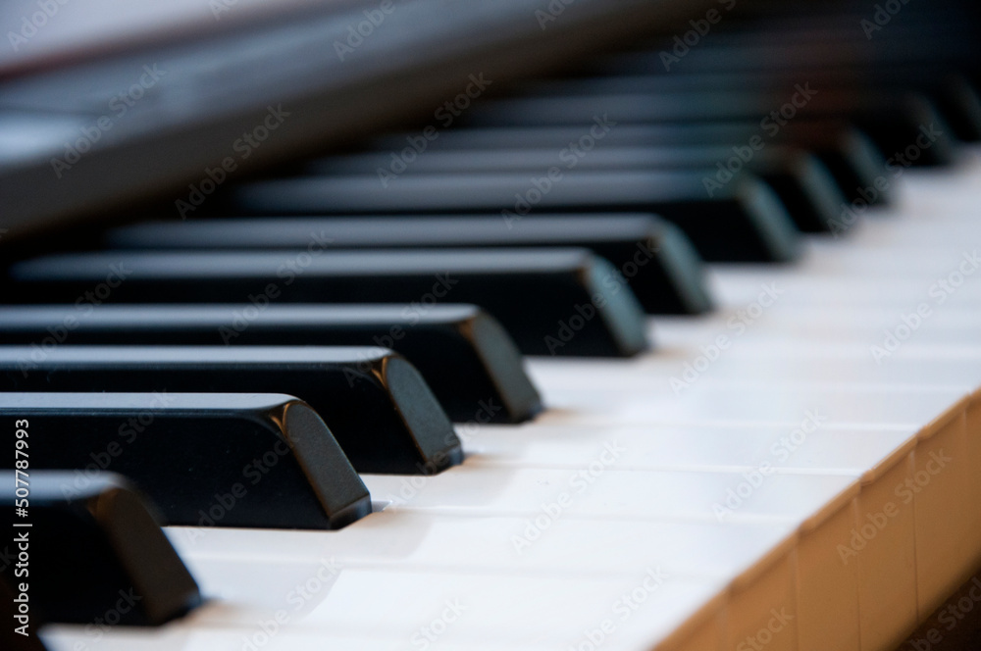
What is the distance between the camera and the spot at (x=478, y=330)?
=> around 24.8 centimeters
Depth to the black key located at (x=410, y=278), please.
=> around 28.3 centimeters
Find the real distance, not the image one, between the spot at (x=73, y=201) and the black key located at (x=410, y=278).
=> around 5.2 centimeters
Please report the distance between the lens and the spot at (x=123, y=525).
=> around 19.1 centimeters
